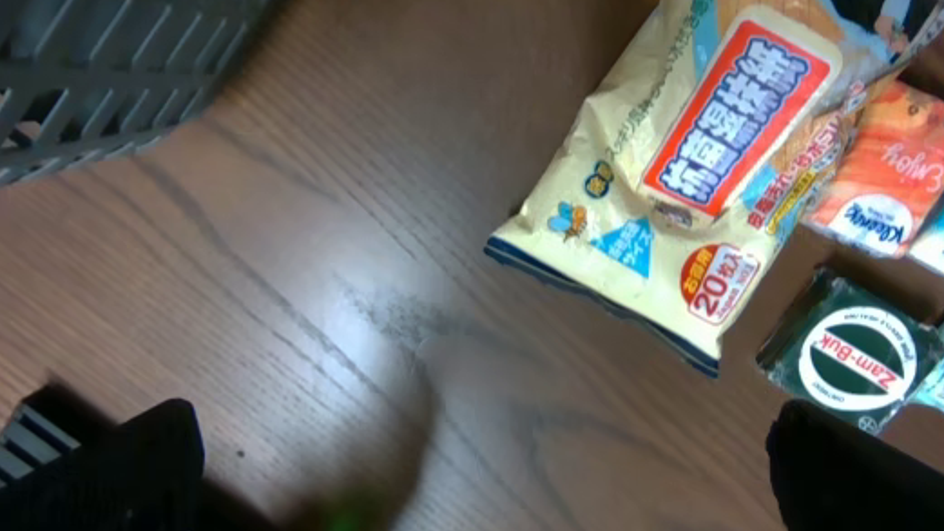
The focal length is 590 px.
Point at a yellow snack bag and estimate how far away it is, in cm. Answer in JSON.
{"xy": [798, 9], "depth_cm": 23.9}
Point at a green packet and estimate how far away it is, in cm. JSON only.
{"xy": [850, 354], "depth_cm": 28.8}
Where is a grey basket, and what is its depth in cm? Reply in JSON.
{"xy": [82, 8], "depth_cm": 16.6}
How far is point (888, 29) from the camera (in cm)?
24.0
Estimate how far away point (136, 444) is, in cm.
8.3
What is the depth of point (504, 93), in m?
0.307
